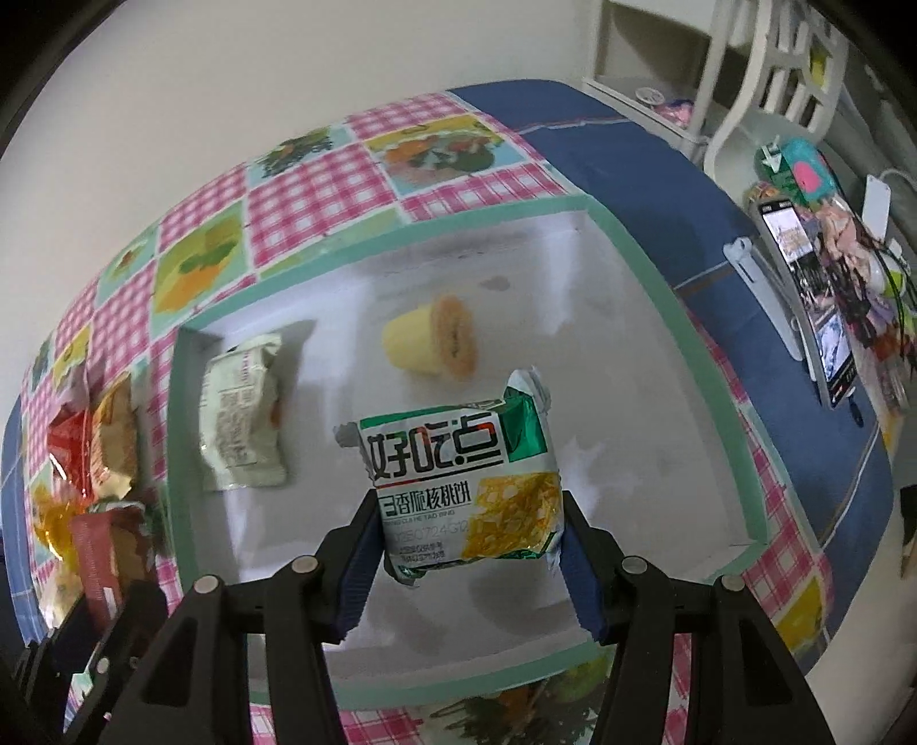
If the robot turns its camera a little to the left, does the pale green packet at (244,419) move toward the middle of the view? Yes.
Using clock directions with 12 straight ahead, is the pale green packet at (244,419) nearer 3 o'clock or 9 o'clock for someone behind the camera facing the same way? 9 o'clock.
